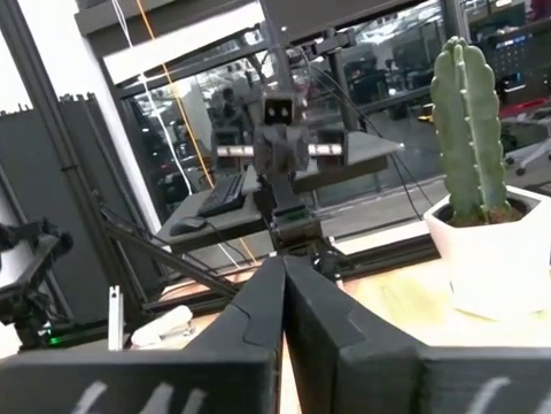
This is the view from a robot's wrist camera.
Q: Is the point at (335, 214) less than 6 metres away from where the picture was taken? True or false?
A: True
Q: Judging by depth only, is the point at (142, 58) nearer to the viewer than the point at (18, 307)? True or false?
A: False
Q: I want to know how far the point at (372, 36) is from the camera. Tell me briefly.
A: The camera is 3.41 metres from the point at (372, 36).
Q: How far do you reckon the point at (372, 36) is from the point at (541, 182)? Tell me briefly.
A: The distance is about 1.84 metres.
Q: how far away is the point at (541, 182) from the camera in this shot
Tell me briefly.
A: Roughly 2.99 metres from the viewpoint.
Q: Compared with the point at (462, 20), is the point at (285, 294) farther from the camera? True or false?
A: False
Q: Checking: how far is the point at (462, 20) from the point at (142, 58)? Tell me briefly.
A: They're about 2.92 metres apart.
